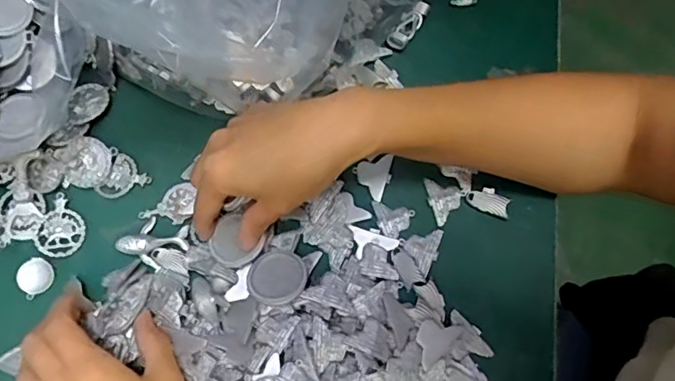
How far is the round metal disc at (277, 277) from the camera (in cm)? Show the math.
Edge pixels: (246, 277), (307, 277)
Actual size ≈ 4.1 cm
Size in pixels = 307 − 246 = 61 px
Focal length ≈ 520 px
Distance from the camera = focal length × actual size / size in pixels = 520 × 4.1 / 61 = 35.0 cm
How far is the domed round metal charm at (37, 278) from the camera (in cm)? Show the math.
Edge pixels: (18, 287), (52, 265)
Actual size ≈ 2.8 cm
Size in pixels = √((52 − 18)² + (287 − 265)²) = 40 px
Distance from the camera = focal length × actual size / size in pixels = 520 × 2.8 / 40 = 36.4 cm
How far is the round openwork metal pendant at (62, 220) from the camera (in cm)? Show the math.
Edge pixels: (67, 198), (39, 252)
Actual size ≈ 4.4 cm
Size in pixels = √((67 − 39)² + (252 − 198)²) = 61 px
Distance from the camera = focal length × actual size / size in pixels = 520 × 4.4 / 61 = 37.5 cm
